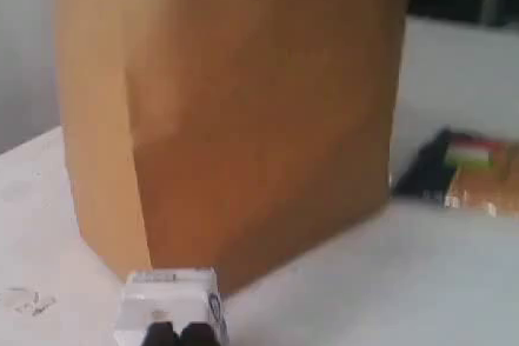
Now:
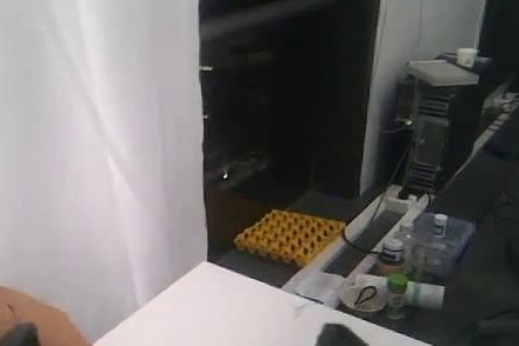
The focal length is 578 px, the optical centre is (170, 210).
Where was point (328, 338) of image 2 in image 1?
on the gripper
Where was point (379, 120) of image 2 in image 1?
out of view
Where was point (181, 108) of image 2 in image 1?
out of view
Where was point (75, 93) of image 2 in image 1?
out of view
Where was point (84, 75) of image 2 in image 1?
out of view
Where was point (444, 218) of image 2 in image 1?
out of view
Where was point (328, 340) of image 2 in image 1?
on the gripper
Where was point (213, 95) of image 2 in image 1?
out of view
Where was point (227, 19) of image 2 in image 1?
out of view
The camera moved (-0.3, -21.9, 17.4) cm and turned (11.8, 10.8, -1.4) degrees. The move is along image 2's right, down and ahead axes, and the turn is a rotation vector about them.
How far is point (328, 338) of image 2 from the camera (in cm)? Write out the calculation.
Match in image 1: it moves with the camera, so can't triangulate
Estimated depth ≈ 10.7 cm
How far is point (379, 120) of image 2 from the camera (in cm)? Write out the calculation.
Match in image 1: out of view, so can't triangulate
Estimated depth ≈ 218.8 cm
